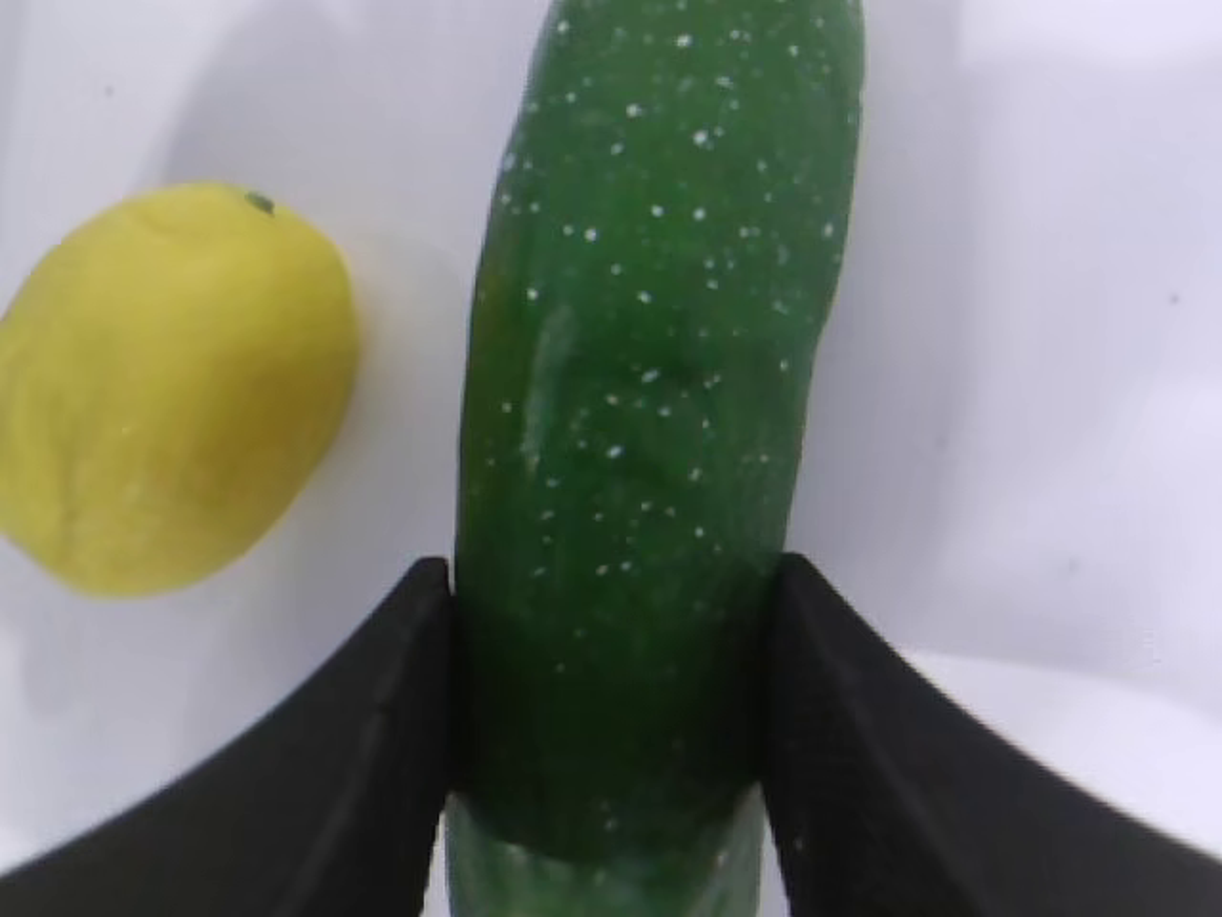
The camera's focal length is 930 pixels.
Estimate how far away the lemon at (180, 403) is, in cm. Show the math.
Real size: about 5.9 cm
Opposite edges: (180, 186), (180, 587)
Size in the image = 587 - 186 = 401 px
Distance = focal length * real size / size in the image = 930 * 5.9 / 401 = 13.7 cm
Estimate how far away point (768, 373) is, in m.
0.10
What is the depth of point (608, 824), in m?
0.10
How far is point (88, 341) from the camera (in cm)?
12.8
